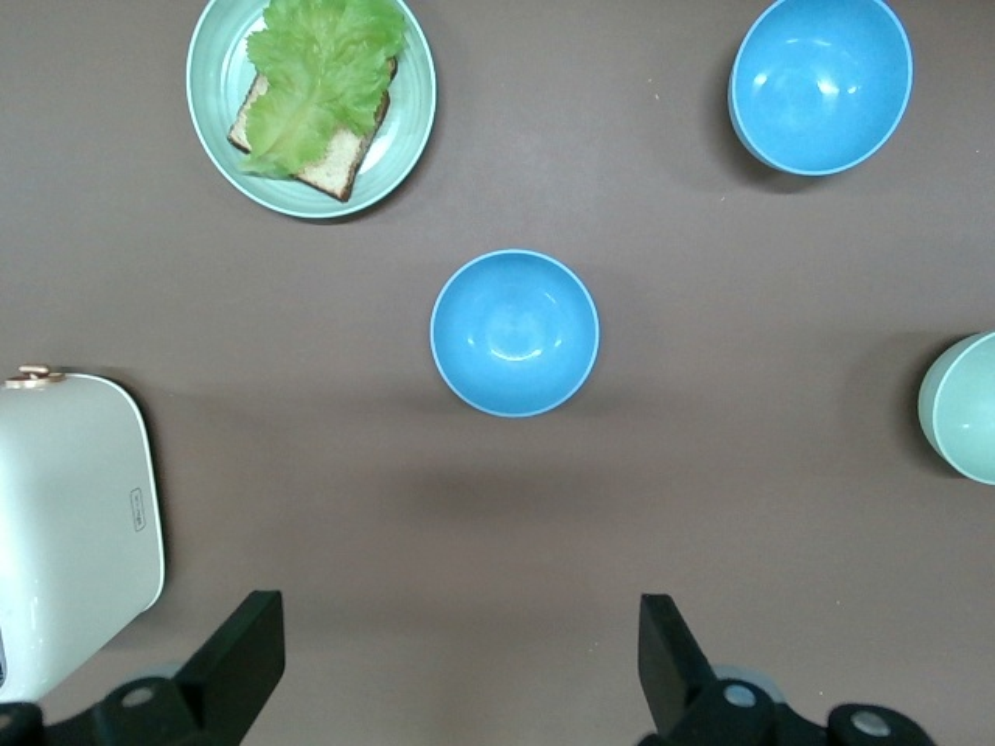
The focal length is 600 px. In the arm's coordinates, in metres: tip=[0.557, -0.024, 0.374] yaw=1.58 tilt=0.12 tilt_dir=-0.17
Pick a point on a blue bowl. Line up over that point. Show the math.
Blue bowl: pixel (513, 334)
Where the gripper would land: (499, 364)
Error right in the picture ≈ 0.013 m
Error up in the picture ≈ 0.026 m
Picture right, in the arm's axes = (cos(yaw), sin(yaw)) = (cos(1.58), sin(1.58)) = (-0.009, 1.000)
Picture up, in the arm's axes = (-sin(yaw), cos(yaw)) = (-1.000, -0.009)
Move = error right × picture right + error up × picture up = 0.013 × (-0.009, 1.000) + 0.026 × (-1.000, -0.009) = (-0.026, 0.013) m
Goal = tip + move = (0.557, -0.024) + (-0.026, 0.013) = (0.531, -0.011) m
Distance to move = √((-0.026)² + 0.013²) = 0.029 m
Already lined up (within 0.02 m)? 0.029 ≥ 0.02, so no
